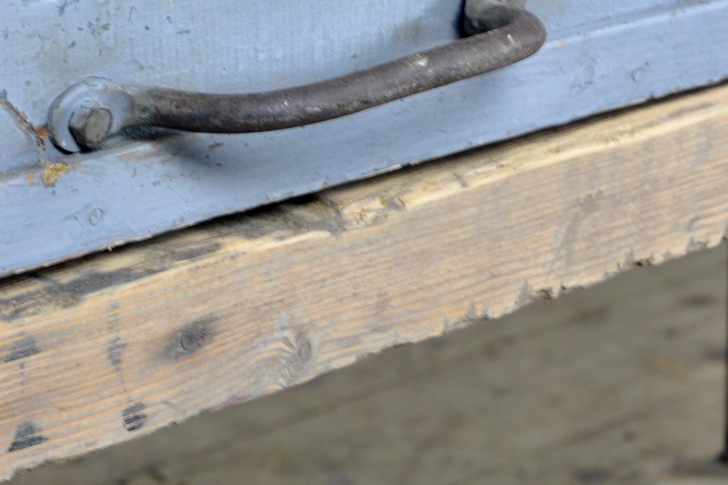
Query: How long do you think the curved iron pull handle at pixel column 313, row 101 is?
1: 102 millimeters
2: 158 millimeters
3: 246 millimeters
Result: 2
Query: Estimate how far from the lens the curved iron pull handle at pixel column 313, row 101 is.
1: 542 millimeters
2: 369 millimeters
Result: 1
